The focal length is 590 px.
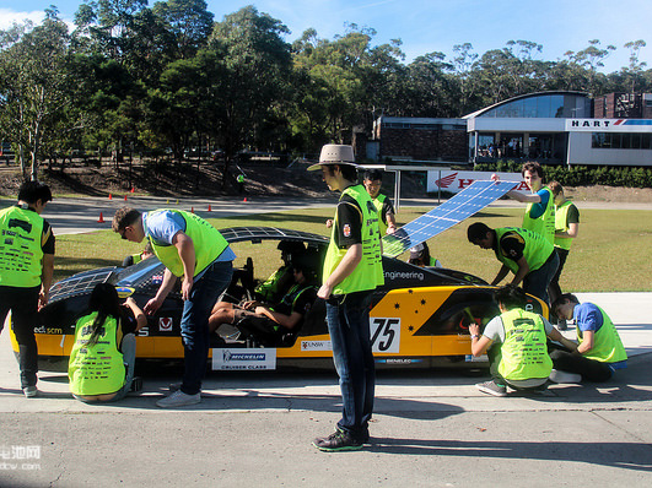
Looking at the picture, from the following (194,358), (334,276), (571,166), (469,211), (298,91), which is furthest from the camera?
(571,166)

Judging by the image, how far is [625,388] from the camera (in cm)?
540

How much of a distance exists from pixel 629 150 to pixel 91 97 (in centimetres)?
4750

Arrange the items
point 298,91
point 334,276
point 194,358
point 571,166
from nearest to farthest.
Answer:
1. point 334,276
2. point 194,358
3. point 298,91
4. point 571,166

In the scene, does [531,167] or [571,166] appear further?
[571,166]

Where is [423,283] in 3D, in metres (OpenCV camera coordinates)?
(0.85, 0.35, 5.26)

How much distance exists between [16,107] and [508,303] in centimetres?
3142

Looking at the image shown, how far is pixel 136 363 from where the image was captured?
16.0ft

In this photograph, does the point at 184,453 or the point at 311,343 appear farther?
the point at 311,343

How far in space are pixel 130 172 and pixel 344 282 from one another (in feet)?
128

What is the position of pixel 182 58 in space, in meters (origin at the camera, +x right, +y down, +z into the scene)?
(-11.09, -14.35, 45.17)

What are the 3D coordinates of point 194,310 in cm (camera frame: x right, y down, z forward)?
(-97, 49, 430)

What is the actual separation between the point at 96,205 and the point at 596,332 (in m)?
29.0

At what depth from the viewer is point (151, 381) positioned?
5.05 metres

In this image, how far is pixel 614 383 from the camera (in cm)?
555

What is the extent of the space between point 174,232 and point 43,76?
3037cm

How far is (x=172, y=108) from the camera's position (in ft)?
125

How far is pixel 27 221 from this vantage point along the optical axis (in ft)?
15.1

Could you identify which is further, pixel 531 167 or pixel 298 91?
pixel 298 91

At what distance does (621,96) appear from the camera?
62.4 metres

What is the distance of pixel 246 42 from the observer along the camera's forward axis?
4172cm

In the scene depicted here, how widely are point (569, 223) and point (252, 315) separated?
4284mm

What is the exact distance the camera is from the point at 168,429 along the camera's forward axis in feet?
13.2
